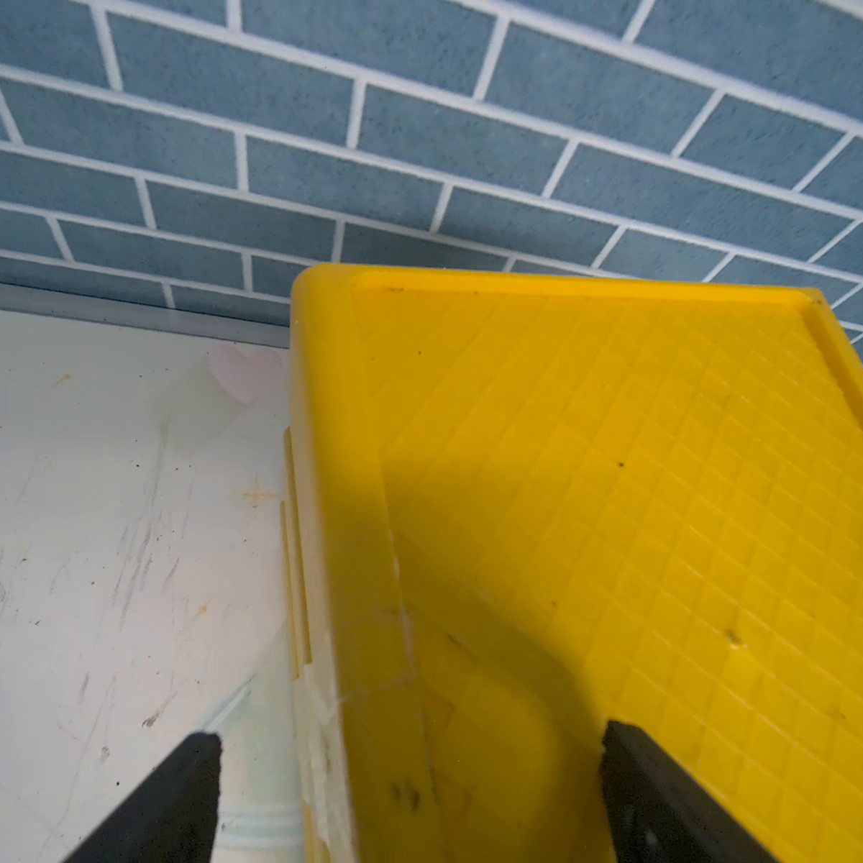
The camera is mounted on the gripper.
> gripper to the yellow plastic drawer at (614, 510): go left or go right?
For the yellow plastic drawer at (614, 510), it's right.
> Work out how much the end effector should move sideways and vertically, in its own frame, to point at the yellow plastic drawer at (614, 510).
The gripper should go 0.050 metres to the right and 0.024 metres up.
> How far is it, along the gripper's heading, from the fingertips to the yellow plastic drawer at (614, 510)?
Still 0.039 metres.
